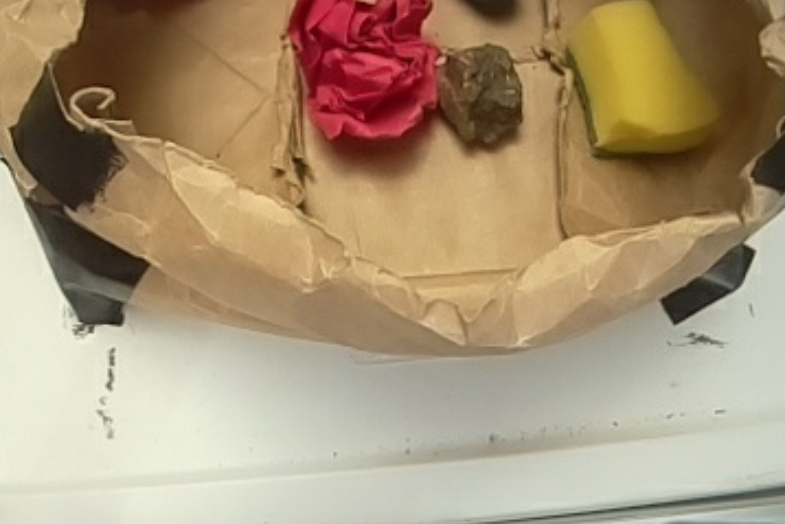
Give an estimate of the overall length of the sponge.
Physically, the sponge is about 2.3 inches in length.
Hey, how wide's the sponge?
The sponge is approximately 1.5 inches in width.
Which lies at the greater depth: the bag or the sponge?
Of the bag and the sponge, the one with the larger depth is the sponge.
